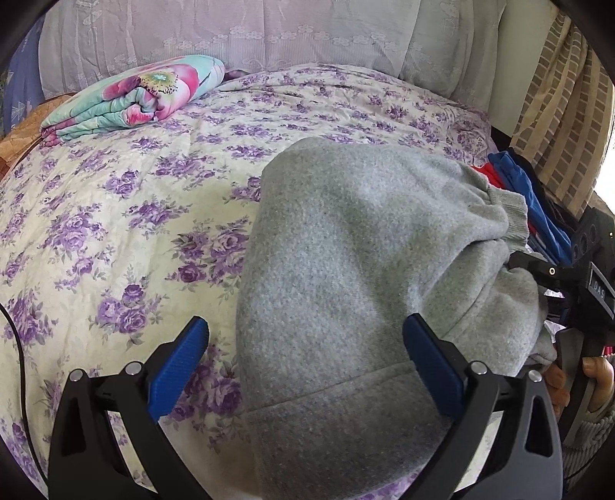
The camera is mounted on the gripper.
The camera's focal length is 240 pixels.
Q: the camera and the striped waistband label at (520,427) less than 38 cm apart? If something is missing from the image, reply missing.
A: missing
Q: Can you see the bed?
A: yes
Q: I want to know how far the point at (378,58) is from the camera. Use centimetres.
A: Somewhere near 54.5 cm.
